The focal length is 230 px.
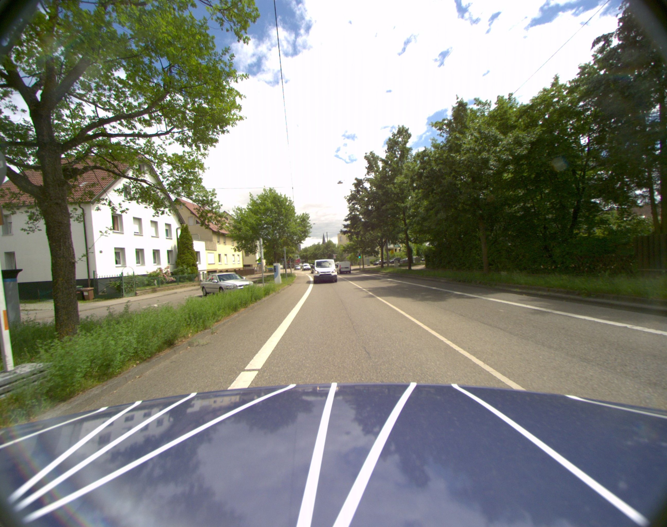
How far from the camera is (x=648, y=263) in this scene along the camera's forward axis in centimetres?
880

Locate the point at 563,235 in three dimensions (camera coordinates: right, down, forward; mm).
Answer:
(11678, -1591, 11975)

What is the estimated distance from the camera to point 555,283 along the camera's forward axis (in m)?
9.12

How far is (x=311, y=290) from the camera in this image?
50.5 feet

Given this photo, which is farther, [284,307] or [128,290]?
[128,290]

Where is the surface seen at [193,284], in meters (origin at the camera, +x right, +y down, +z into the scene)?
(-15.18, 1.94, 25.25)

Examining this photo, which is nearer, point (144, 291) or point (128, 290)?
point (128, 290)

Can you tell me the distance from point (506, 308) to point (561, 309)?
1434mm

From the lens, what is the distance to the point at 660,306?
5831 mm

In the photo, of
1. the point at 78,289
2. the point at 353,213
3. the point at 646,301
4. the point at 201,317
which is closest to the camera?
the point at 201,317

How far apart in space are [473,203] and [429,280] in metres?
7.15

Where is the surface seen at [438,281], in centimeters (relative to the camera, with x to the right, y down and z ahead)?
(713, 105, 1611)

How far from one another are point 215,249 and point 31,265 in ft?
57.1

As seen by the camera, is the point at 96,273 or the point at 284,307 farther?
the point at 96,273

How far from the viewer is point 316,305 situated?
9522 mm

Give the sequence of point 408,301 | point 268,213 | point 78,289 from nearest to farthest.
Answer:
point 408,301, point 78,289, point 268,213

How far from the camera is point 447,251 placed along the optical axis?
24.4m

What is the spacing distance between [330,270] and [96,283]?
17.8 m

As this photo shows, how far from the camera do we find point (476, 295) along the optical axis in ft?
34.0

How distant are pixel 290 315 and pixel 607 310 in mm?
9137

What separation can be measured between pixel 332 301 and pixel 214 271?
29482mm

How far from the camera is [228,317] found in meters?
7.00

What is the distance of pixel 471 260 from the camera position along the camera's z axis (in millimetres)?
19974
